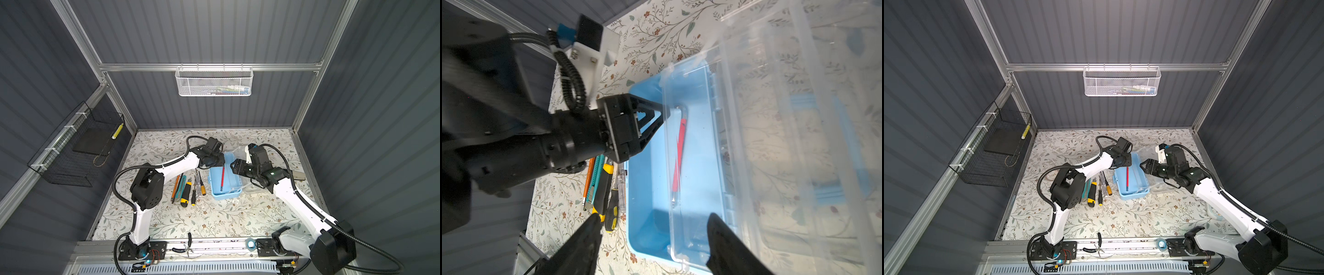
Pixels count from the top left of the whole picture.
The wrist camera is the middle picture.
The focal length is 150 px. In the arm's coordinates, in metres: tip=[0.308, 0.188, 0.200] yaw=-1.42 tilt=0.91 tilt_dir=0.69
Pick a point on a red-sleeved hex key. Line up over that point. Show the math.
Red-sleeved hex key: at (679, 152)
Where the gripper would land: (717, 195)
Error right in the image ~ -0.059 m
Error up in the image ~ 0.070 m
Image right, in the arm's axes = (cos(yaw), sin(yaw)) = (cos(-1.42), sin(-1.42)) = (0.150, -0.989)
Image up, in the arm's axes = (-sin(yaw), cos(yaw)) = (0.989, 0.150)
Move = error right * image right + error up * image up = -0.059 * (0.150, -0.989) + 0.070 * (0.989, 0.150) = (0.060, 0.069) m
Goal = tip + move = (0.308, 0.188) + (0.060, 0.069) = (0.368, 0.257) m
Distance to move = sqrt(0.060**2 + 0.069**2) = 0.091 m
Lined up before the move (within 0.02 m)? 0.091 >= 0.02, so no
